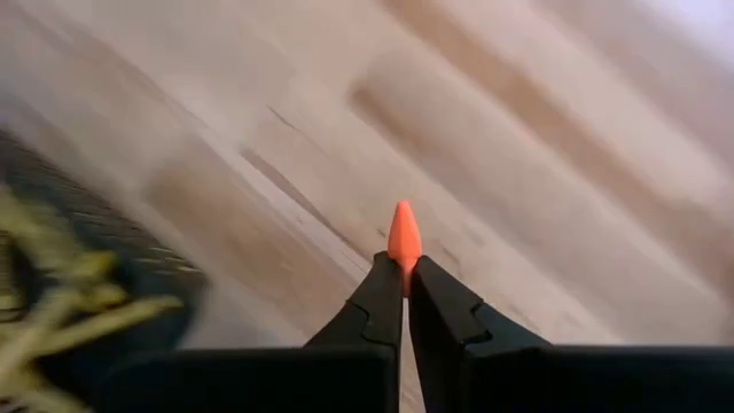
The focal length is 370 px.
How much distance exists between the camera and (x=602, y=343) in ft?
0.547

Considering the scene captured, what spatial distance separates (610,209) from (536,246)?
3.7cm

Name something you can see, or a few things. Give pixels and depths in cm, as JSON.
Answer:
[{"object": "orange crayon", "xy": [401, 243], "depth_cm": 10.1}]

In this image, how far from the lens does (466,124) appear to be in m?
0.164

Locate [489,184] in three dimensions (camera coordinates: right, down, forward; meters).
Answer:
(0.051, -0.010, 0.164)

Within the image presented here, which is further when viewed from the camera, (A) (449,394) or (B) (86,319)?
(B) (86,319)

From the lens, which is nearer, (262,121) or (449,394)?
(449,394)

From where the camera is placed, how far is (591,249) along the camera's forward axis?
0.542 ft

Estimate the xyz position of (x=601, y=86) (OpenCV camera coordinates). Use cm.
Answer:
(10.0, -5.3, 16.2)

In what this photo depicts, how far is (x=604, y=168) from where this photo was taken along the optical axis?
0.164 metres

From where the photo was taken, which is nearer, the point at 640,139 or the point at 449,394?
the point at 449,394

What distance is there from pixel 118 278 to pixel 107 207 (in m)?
0.032

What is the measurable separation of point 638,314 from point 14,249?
27.9cm

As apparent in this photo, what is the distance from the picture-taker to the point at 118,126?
16.4 centimetres

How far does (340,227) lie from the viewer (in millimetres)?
165

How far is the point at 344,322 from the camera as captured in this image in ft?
0.213

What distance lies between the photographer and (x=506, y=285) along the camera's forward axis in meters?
0.166

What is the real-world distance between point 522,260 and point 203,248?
143 millimetres
